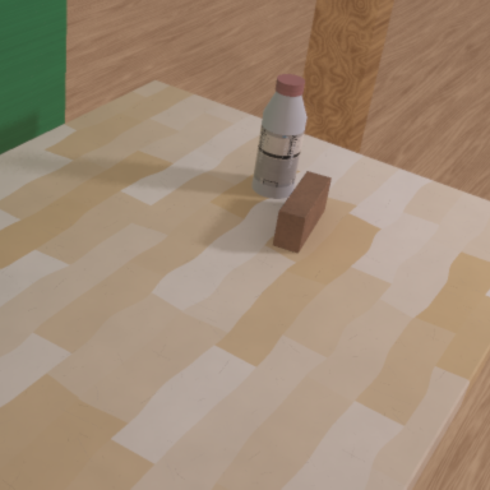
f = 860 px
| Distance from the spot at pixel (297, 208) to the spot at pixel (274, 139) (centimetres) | 9.8 |
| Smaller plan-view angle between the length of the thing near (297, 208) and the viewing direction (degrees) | 16 |
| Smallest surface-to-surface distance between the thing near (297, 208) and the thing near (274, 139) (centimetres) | 1.8 |
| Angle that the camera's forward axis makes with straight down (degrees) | 57 |
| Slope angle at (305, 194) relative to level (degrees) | 0 |
